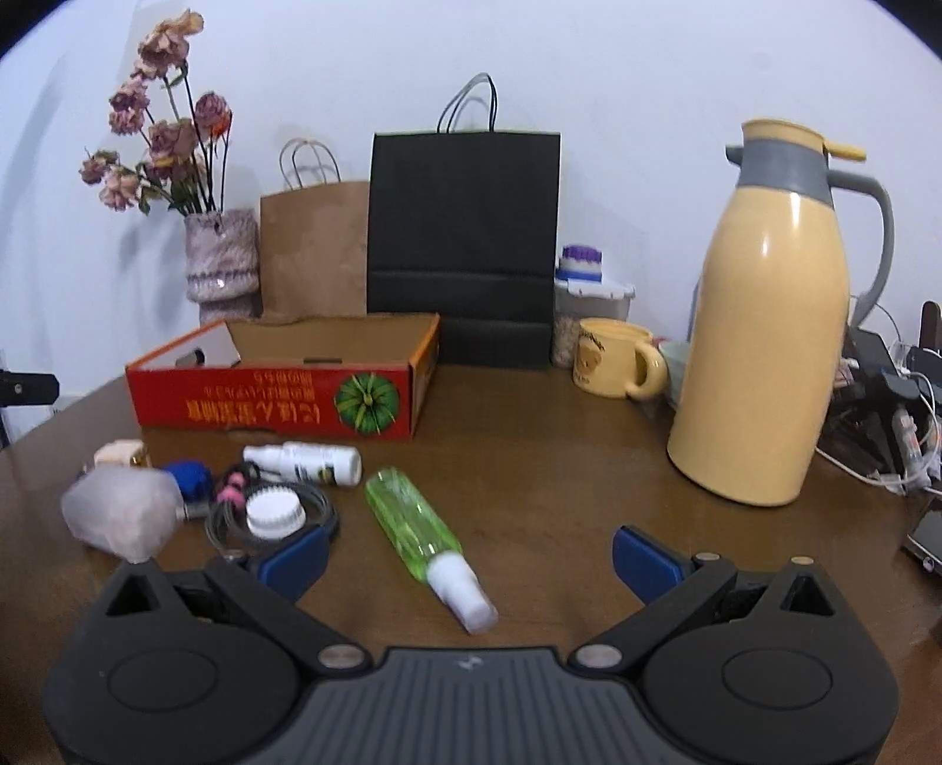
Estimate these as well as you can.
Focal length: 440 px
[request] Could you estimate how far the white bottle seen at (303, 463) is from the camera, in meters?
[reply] 0.308 meters
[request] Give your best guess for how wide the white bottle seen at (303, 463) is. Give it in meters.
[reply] 0.030 meters
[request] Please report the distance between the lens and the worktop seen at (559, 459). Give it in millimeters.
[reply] 374 millimeters
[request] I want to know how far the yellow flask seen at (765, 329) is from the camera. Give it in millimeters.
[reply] 260 millimeters
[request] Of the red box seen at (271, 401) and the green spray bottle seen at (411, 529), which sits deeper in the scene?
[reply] The red box
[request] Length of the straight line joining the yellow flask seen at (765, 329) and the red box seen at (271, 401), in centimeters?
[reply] 41.5 centimeters
